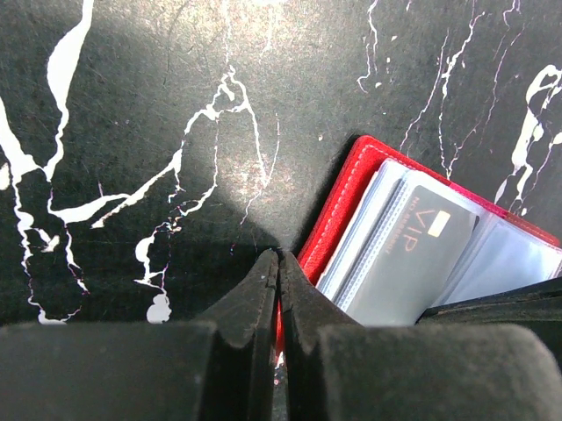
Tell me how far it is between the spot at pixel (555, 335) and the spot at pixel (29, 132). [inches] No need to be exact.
8 inches
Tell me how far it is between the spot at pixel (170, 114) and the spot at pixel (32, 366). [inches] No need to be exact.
4 inches
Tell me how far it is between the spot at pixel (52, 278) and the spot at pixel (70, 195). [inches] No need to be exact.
1 inch
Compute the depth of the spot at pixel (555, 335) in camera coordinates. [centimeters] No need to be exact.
Its depth is about 14 centimeters.
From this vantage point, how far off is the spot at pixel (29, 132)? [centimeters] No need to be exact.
Maybe 10 centimeters.
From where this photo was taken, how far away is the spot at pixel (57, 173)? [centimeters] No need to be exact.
That's 11 centimeters.
